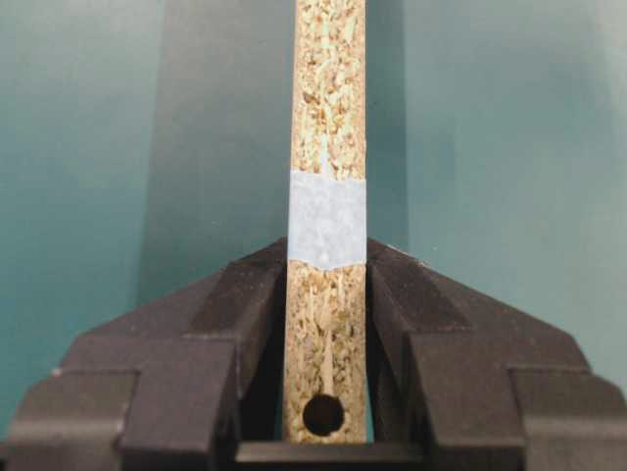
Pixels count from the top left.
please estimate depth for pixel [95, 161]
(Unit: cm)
about 18.2 cm
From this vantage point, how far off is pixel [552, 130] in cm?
about 18.9 cm
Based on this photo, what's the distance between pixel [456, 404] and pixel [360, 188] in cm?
about 6.2 cm
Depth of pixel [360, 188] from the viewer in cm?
about 12.8 cm
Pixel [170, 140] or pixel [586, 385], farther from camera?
pixel [170, 140]
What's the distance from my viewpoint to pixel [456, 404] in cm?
about 7.3 cm
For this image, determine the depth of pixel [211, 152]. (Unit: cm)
about 18.4 cm
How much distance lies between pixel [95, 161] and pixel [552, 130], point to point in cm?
about 13.7 cm
